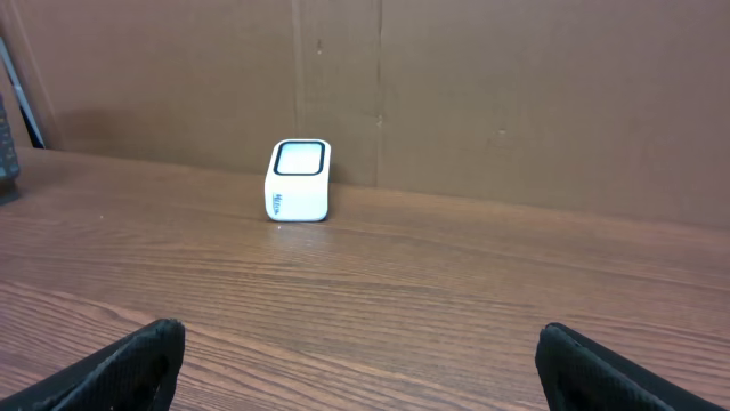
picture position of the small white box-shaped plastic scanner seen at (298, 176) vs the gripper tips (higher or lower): Higher.
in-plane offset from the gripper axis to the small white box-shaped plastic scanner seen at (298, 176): 9.2 cm left, then 11.1 cm down.
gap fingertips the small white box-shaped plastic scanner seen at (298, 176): 44.5 cm.
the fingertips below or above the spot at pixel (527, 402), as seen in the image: Above.
